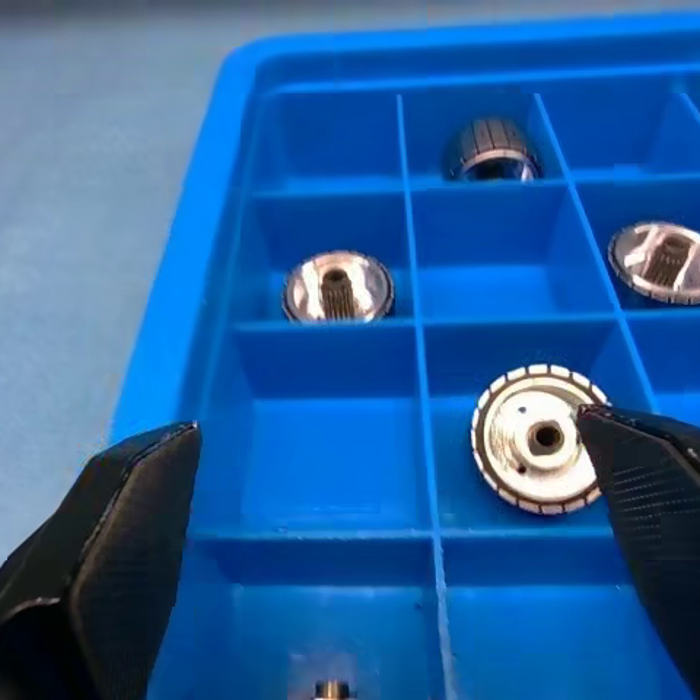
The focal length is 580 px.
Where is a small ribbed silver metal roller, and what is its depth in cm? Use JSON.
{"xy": [487, 149], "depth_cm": 21.2}
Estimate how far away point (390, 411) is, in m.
0.195
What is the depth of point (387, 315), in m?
0.193
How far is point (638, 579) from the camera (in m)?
0.085
